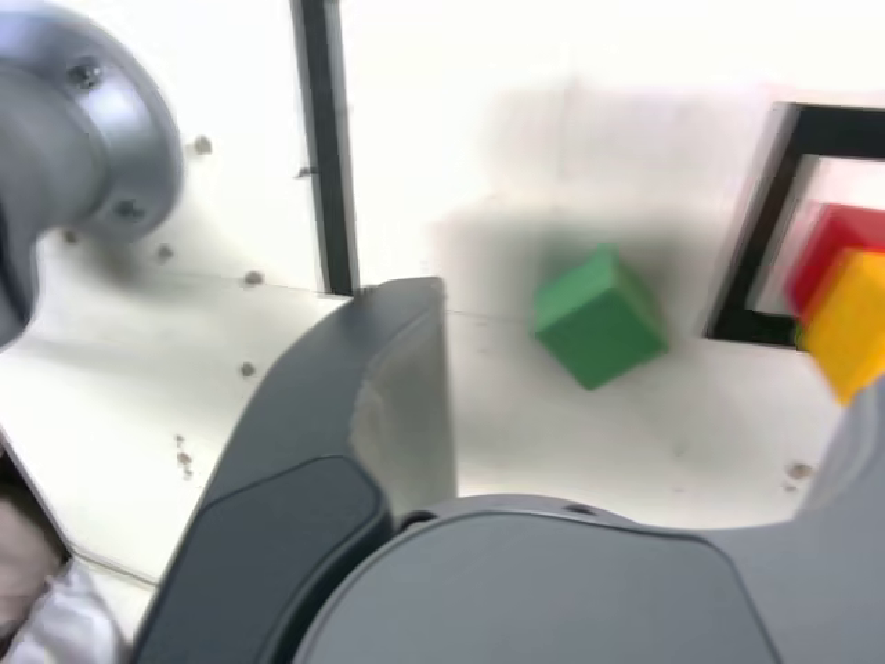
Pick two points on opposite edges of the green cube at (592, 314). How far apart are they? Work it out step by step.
Real size: about 5.0 cm
Edges: (565, 274), (629, 368)
Size in pixels = sqrt((629 - 565)^2 + (368 - 274)^2) = 114 px
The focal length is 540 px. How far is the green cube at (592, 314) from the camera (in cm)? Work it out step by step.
Distance = focal length * real size / size in pixels = 540 * 5.0 / 114 = 23.7 cm
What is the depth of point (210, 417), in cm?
36.0
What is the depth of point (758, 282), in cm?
23.6
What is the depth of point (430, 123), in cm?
22.5
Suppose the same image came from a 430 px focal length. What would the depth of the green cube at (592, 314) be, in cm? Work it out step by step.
Distance = focal length * real size / size in pixels = 430 * 5.0 / 114 = 18.9 cm
